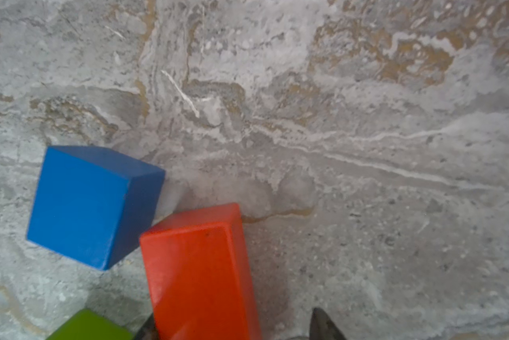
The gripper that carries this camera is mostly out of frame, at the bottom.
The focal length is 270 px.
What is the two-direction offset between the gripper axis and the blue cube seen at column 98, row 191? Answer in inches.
1.8 in to the left, then 1.8 in up.
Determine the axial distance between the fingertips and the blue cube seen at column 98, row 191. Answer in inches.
About 0.4 in.
